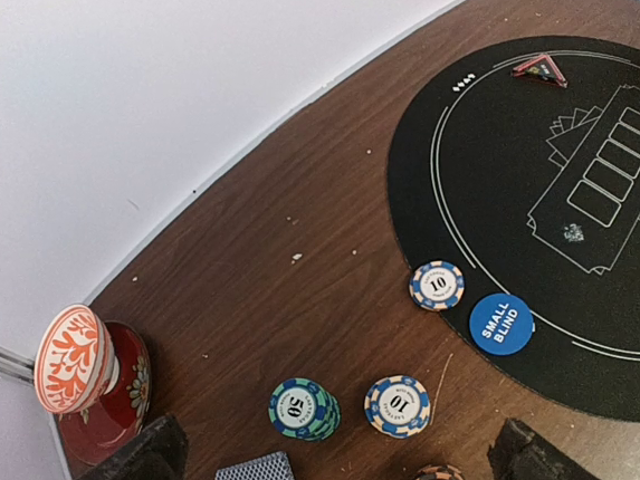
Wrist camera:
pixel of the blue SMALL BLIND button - (500, 324)
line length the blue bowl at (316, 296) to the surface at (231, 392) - no blue bowl in view
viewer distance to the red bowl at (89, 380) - 0.275 m
